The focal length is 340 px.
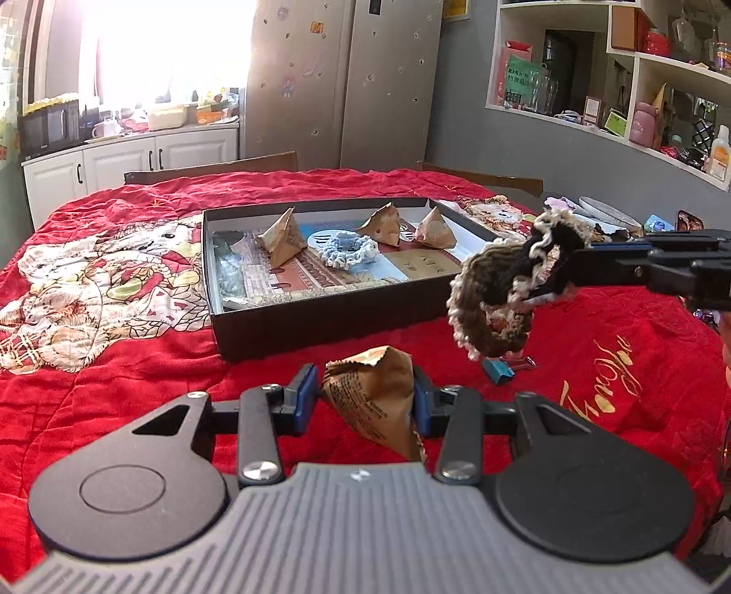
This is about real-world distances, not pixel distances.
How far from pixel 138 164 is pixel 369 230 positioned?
1676 mm

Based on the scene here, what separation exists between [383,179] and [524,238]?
1.079 feet

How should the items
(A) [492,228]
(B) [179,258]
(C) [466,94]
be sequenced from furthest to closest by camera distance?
(C) [466,94]
(A) [492,228]
(B) [179,258]

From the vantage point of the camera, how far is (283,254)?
33.0cm

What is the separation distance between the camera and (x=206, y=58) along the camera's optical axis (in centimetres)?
160.9

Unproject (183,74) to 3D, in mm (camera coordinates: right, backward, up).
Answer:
(-1117, -1607, 1357)

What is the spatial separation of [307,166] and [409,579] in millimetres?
1573

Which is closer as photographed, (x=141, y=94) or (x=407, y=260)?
(x=407, y=260)

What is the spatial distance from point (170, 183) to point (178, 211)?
14.2 centimetres

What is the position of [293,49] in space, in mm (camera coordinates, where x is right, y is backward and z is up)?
(-286, -1162, 1023)

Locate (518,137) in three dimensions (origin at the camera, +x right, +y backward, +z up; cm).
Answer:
(63.7, -117.1, 61.8)

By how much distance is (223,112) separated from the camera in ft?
5.253

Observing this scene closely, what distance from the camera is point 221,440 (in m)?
0.166

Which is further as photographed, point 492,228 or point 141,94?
point 141,94

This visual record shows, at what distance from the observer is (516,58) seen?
1.050m

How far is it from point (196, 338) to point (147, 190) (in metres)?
0.422

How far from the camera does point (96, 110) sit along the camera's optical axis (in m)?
1.336

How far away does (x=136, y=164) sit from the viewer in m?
1.422

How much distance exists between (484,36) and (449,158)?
2.179 ft

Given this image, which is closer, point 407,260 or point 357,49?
point 407,260

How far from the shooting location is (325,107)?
4.439ft

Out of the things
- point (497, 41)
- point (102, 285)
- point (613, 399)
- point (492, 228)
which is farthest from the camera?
point (497, 41)

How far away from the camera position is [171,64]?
1542 mm
